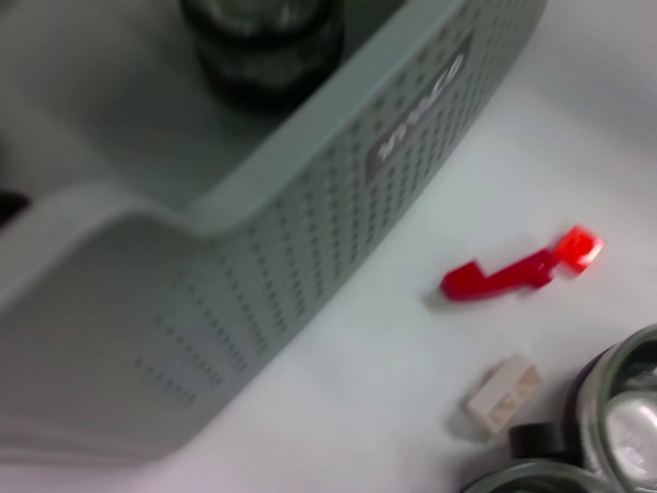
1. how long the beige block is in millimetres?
34
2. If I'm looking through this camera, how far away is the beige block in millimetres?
255
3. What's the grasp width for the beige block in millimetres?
17
